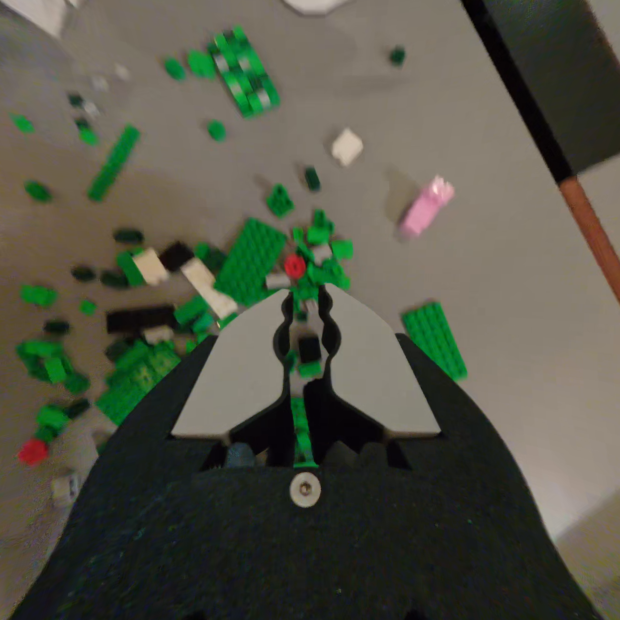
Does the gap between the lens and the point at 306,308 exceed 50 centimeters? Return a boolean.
false
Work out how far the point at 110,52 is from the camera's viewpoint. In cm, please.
approximately 20.6 centimeters
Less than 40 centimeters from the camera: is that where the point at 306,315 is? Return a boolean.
true
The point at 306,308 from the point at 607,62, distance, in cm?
approximately 35.7 centimeters
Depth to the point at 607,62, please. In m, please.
approximately 0.238 meters
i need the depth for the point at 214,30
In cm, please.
approximately 21.3 centimeters
